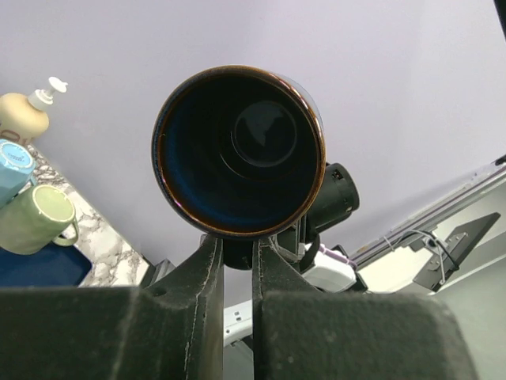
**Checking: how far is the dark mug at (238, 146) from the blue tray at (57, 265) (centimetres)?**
52.8 cm

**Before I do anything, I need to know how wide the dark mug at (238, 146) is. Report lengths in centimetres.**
5.9 cm

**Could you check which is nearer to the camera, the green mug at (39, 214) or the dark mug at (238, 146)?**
the dark mug

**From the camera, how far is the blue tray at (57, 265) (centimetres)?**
53.4 cm

